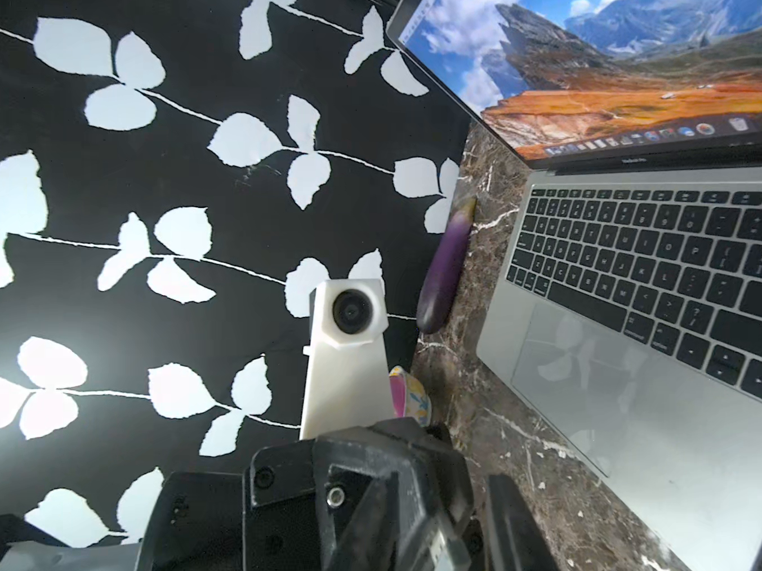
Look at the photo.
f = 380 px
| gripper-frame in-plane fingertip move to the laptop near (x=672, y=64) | 122 millimetres to the right; 90 millimetres up |
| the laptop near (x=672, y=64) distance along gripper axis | 162 millimetres |
